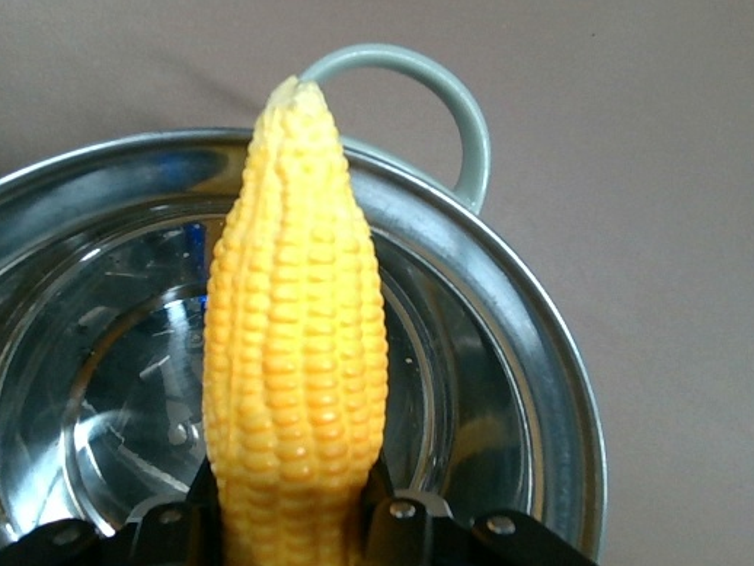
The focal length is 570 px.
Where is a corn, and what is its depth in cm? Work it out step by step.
Location: (294, 370)
Edges: (205, 340), (385, 340)
Apparent size = 385 - 205 = 180 px
Real size ~ 4.2 cm
Distance = focal length * real size / apparent size = 570 * 4.2 / 180 = 13.3 cm
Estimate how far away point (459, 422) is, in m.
0.215
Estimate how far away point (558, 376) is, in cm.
17.6
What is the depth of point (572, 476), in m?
0.181
